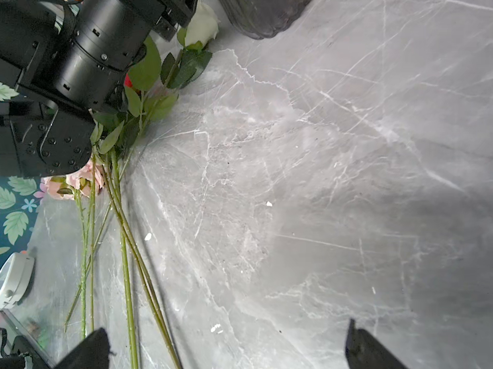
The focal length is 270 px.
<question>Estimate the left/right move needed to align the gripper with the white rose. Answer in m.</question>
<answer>0.027 to the left</answer>
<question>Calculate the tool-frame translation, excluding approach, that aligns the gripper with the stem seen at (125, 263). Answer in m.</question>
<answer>0.125 to the left, 0.143 down</answer>
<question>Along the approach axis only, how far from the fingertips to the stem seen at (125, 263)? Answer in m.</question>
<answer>0.203</answer>
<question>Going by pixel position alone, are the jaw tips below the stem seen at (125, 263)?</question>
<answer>yes</answer>
